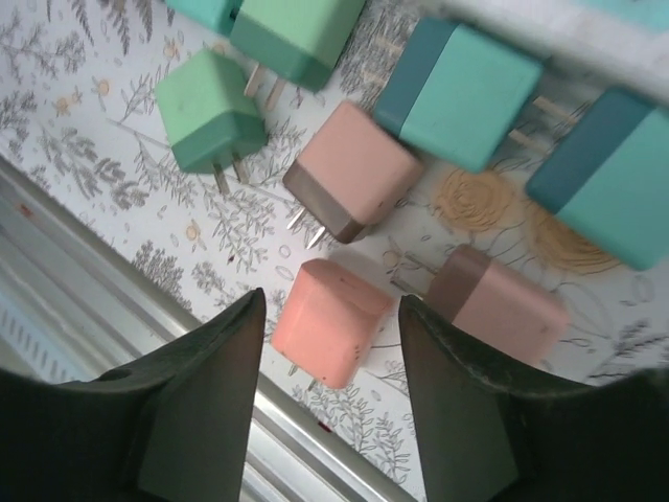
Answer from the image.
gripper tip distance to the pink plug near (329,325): 1.1 in
